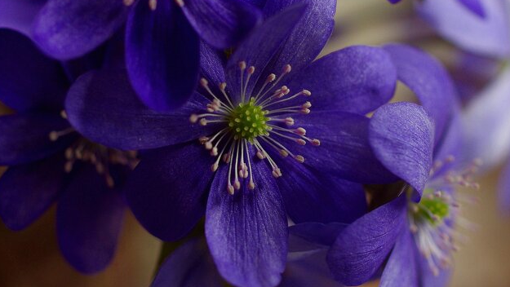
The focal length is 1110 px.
From the viewpoint of this photo, point <278, 141> is 102 mm away.
From the lens, the flower center near <253, 125> is about 101 mm away.
The picture puts point <267, 172> at a depth of 100 mm.
The z-distance from the camera to point <255, 249> is 96 mm.
From where the picture was taken, point <69, 187> is about 104 mm away.
